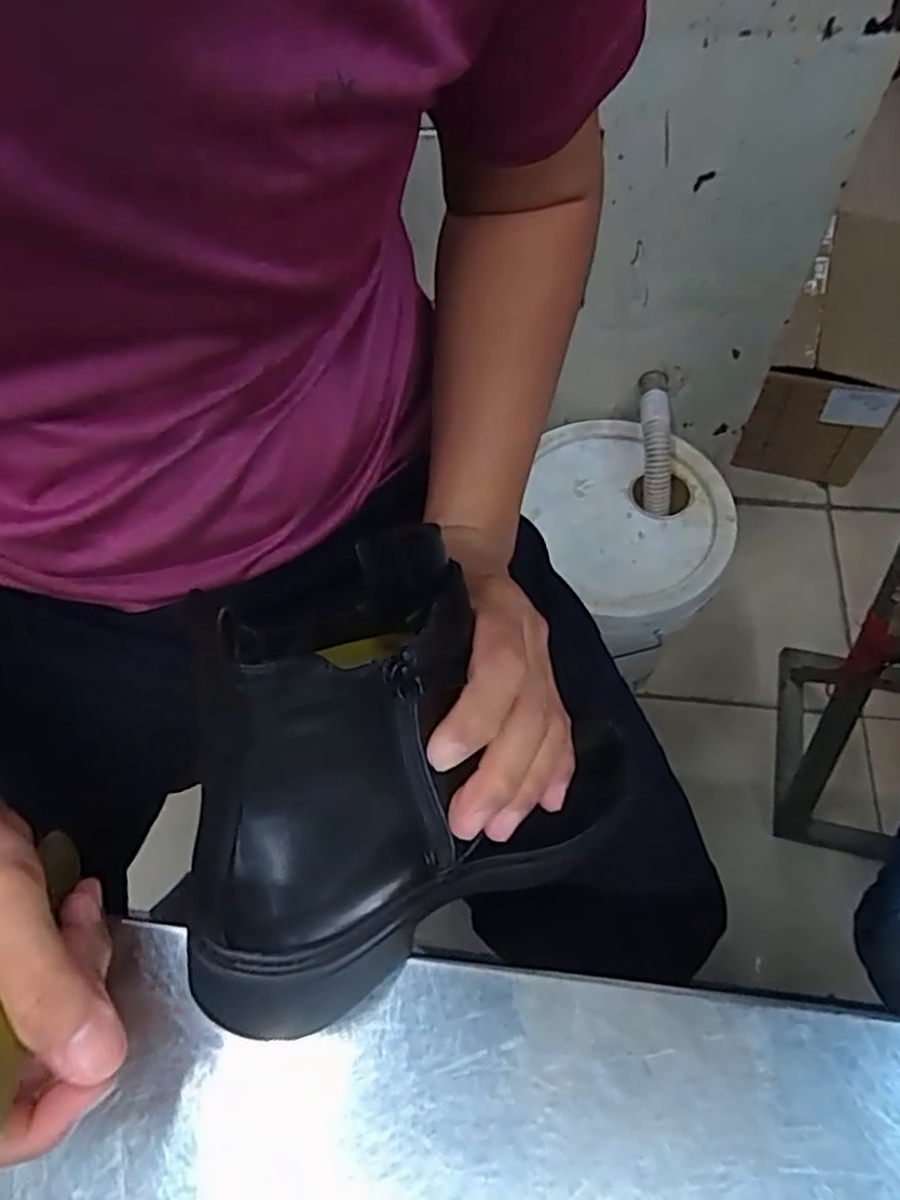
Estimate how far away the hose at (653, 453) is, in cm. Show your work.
Edges: (655, 370), (654, 516)
True size ≈ 18.4 cm
Size in the image = √((655 - 654)² + (516 - 370)²) = 146 px
Focal length ≈ 720 px
Distance from the camera = focal length · true size / size in the image = 720 · 18.4 / 146 = 90.7 cm
